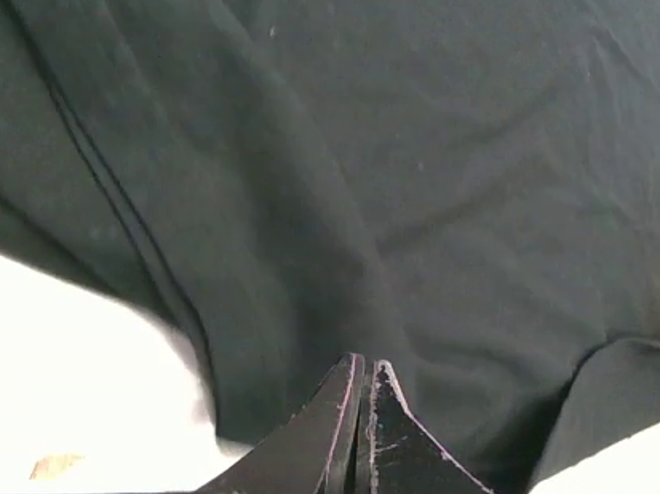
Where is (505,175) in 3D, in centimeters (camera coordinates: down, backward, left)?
(-3.9, -33.3, -9.6)

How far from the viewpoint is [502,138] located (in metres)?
0.335

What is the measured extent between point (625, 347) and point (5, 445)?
1.226ft

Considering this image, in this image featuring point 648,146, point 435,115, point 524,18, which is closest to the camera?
point 435,115

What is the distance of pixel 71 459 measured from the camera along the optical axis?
177mm

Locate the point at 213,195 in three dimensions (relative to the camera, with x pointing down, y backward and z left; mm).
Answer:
(-16, -201, 36)

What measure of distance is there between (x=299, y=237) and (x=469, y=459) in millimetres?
157

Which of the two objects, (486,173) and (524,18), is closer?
(486,173)

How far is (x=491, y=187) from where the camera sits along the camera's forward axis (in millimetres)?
324

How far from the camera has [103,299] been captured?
0.612 ft

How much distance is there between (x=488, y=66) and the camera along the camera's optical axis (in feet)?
1.081

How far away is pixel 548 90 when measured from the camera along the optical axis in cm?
37.3

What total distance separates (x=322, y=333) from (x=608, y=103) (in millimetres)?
322

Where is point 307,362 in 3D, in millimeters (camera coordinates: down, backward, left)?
(41, -223, 8)

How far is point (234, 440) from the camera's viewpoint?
204 mm

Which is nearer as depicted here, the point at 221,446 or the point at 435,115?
the point at 221,446

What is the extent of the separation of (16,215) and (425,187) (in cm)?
17.2

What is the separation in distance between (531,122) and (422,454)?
1.010 feet

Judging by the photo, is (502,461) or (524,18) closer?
(502,461)

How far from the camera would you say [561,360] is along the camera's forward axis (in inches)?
14.39

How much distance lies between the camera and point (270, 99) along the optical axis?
202 millimetres

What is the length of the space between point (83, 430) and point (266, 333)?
6.1 cm

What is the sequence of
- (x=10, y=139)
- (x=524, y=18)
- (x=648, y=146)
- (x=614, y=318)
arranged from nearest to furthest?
(x=10, y=139) < (x=524, y=18) < (x=614, y=318) < (x=648, y=146)
